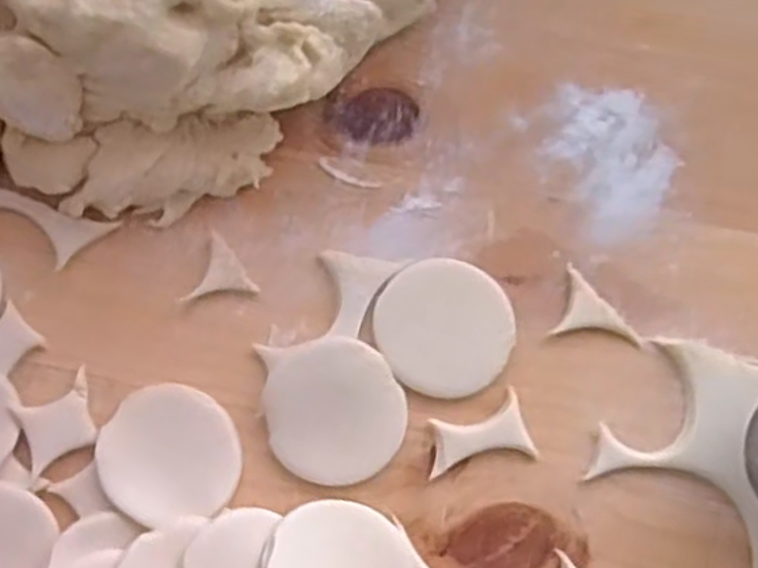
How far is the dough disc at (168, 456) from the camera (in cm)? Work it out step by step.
Edges: (93, 456), (242, 456)
True size ~ 7.3 cm
Size in the image = 242 - 93 = 149 px
Focal length ~ 920 px
Depth = focal length * true size / size in the image = 920 * 7.3 / 149 = 45.1 cm
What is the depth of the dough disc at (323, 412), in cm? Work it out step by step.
Edges: (330, 336), (330, 488)
True size ~ 7.6 cm
Size in the image = 488 - 336 = 152 px
Depth = focal length * true size / size in the image = 920 * 7.6 / 152 = 46.0 cm
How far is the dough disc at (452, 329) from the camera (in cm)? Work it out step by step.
Edges: (371, 329), (516, 329)
True size ~ 7.5 cm
Size in the image = 516 - 371 = 145 px
Depth = focal length * true size / size in the image = 920 * 7.5 / 145 = 47.6 cm
